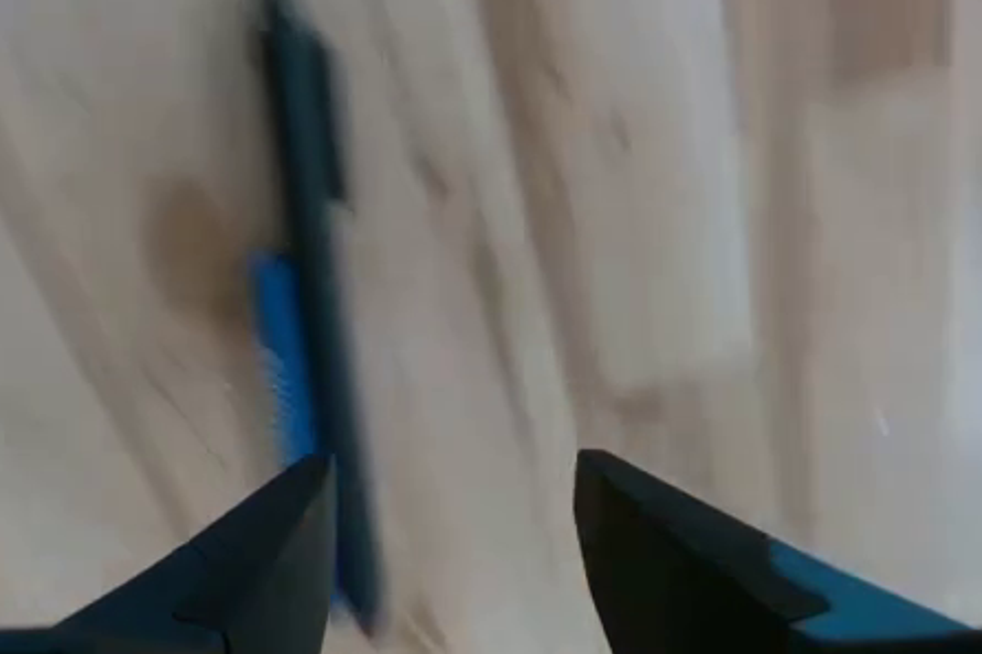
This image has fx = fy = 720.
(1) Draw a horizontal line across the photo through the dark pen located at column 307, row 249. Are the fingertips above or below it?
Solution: The fingertips appear below the dark pen located at column 307, row 249 in the photo.
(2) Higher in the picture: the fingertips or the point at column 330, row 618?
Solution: In the picture, the fingertips appear higher than the point at column 330, row 618.
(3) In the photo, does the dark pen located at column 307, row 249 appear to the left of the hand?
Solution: Yes
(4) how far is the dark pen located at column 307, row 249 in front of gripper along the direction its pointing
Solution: Something like 3.8 centimeters.
